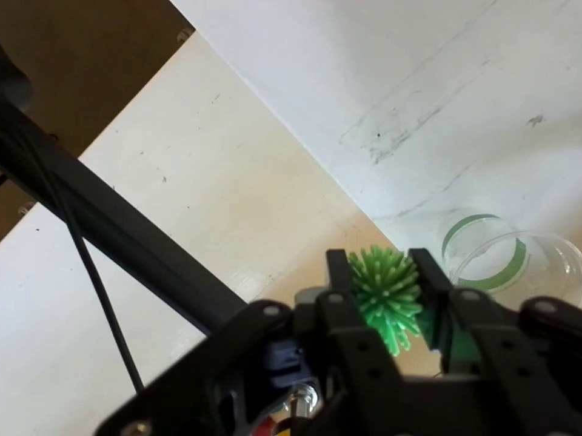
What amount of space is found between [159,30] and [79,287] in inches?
36.82

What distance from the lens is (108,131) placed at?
0.596 m

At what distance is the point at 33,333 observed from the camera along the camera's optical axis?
2.405 feet

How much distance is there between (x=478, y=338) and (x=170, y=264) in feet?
0.577

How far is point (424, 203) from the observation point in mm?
394

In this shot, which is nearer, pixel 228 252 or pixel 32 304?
pixel 228 252

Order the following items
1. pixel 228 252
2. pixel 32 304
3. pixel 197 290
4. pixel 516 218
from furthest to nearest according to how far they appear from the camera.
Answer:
pixel 32 304 → pixel 228 252 → pixel 516 218 → pixel 197 290

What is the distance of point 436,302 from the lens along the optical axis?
0.451 feet

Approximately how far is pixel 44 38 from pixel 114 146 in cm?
100.5

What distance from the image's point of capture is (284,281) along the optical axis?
679 mm

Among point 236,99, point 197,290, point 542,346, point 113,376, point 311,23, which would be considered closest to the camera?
point 542,346

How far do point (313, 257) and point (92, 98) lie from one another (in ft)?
3.592

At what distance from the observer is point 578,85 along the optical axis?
1.148 ft

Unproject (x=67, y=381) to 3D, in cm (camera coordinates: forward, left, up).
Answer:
(76.8, 38.2, -28.0)

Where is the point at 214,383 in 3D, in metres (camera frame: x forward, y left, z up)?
(0.093, 0.016, -0.035)

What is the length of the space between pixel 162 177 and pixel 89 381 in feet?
1.323

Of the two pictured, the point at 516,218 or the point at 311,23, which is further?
the point at 516,218

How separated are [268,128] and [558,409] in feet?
1.783

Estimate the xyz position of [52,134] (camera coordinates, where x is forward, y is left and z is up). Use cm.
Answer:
(145.4, 76.9, 27.1)

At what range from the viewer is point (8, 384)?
0.776 meters

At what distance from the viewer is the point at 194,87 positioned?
571 millimetres

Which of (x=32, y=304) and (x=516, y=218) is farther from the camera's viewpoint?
(x=32, y=304)

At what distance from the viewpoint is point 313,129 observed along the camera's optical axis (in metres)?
0.374
